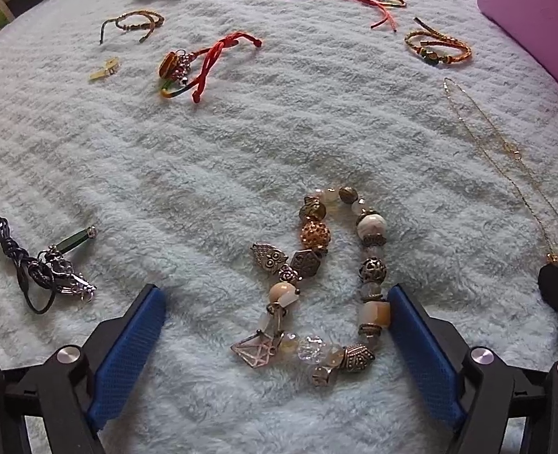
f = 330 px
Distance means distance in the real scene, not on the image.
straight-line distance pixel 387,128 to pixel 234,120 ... 0.080 m
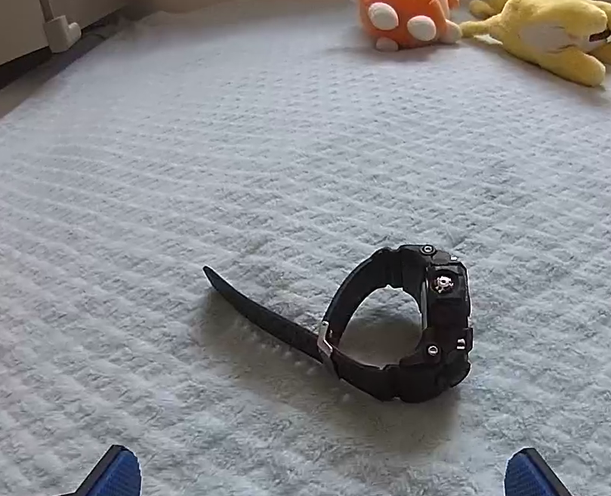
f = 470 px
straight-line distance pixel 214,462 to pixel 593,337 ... 0.189 m
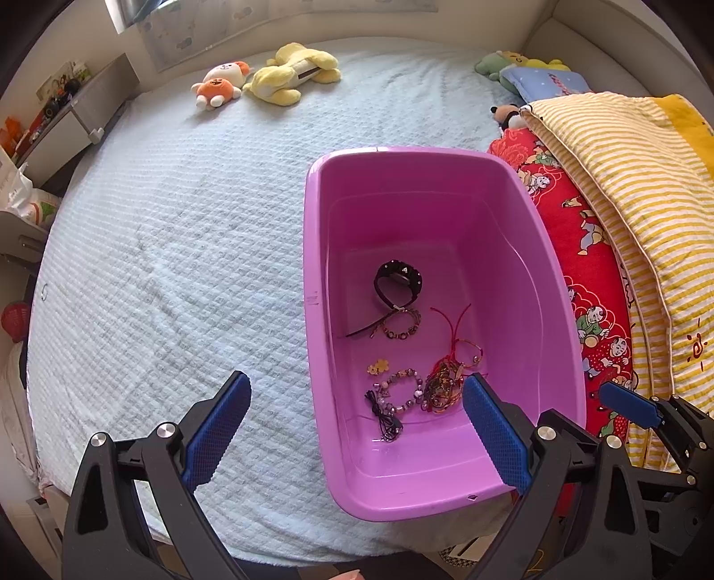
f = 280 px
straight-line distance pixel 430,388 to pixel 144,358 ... 0.478 m
